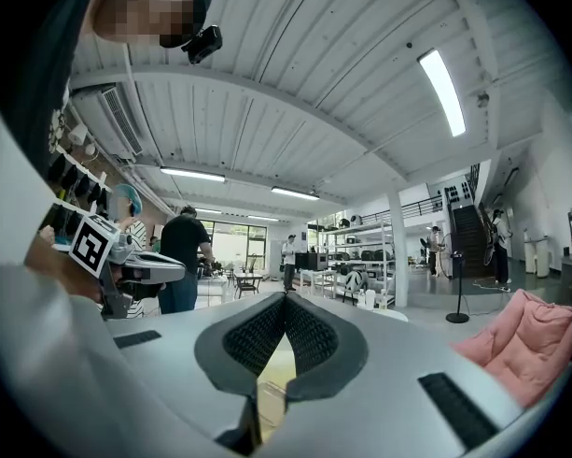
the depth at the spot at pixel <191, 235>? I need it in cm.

113.3

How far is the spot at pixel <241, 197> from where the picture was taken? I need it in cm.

447.3

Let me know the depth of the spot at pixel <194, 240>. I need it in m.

1.155

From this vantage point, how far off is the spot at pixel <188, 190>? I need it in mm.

3853

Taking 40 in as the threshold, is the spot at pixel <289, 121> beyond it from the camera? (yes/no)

yes

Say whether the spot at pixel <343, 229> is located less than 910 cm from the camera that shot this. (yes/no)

yes

